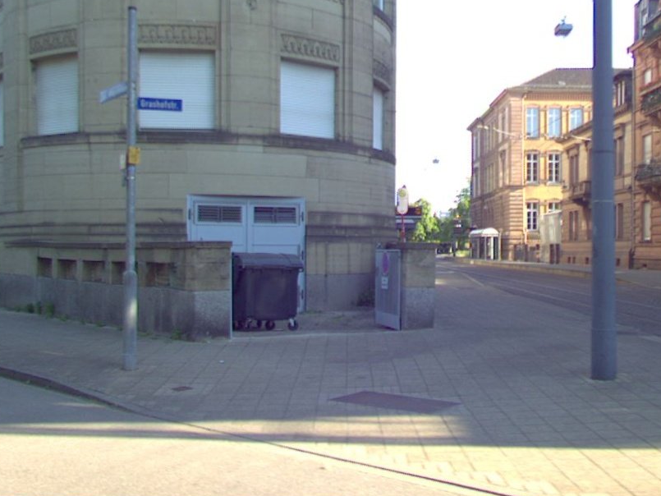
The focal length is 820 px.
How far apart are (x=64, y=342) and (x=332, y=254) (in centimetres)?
714

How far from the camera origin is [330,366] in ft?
35.4

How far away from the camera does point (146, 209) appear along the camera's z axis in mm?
18224

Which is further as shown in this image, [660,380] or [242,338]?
[242,338]

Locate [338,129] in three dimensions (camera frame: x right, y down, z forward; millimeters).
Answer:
(218, -2809, 19987)

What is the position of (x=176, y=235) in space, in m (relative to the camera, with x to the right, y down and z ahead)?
(-3.32, -0.27, 18.16)

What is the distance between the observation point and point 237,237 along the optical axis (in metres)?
18.6

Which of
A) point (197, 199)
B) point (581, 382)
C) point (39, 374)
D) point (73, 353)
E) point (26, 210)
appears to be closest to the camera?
point (581, 382)

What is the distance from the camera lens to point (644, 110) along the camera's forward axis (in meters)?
40.0

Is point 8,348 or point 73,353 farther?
point 8,348

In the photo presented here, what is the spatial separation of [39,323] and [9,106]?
19.2 ft

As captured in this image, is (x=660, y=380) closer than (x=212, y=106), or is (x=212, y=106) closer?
(x=660, y=380)

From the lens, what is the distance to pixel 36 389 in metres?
9.89

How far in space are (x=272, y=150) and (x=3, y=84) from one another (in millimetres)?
7065

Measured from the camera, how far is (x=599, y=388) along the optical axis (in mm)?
8763

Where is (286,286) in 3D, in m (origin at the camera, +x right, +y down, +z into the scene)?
(-0.80, 0.69, 15.46)

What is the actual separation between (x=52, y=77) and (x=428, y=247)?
35.1 feet

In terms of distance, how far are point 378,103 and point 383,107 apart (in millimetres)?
382

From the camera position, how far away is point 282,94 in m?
19.3

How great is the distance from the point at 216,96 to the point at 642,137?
3192cm

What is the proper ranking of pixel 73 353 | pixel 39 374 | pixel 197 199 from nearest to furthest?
1. pixel 39 374
2. pixel 73 353
3. pixel 197 199

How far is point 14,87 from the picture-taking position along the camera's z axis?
20.0 metres

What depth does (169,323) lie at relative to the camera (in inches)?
519
